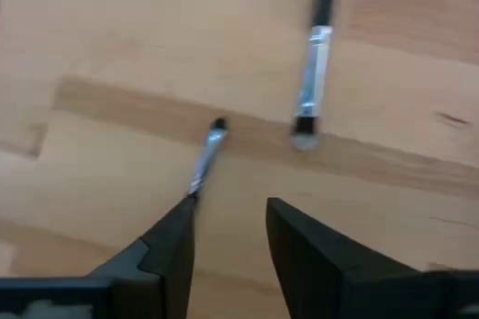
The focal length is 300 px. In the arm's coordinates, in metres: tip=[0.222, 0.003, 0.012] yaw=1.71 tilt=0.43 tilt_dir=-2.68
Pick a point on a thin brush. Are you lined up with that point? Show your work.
Thin brush: pixel (206, 160)
Where the gripper would land: (239, 206)
Error right in the picture ≈ -0.015 m
Error up in the picture ≈ 0.020 m
Picture right, in the arm's axes = (cos(yaw), sin(yaw)) = (cos(1.71), sin(1.71)) = (-0.139, 0.990)
Picture up, in the arm's axes = (-sin(yaw), cos(yaw)) = (-0.990, -0.139)
Move = error right × picture right + error up × picture up = -0.015 × (-0.139, 0.990) + 0.020 × (-0.990, -0.139) = (-0.018, -0.018) m
Goal = tip + move = (0.222, 0.003) + (-0.018, -0.018) = (0.204, -0.015) m
Distance to move = √((-0.018)² + (-0.018)²) = 0.025 m
Lined up (within 0.02 m)? 0.025 ≥ 0.02, so no
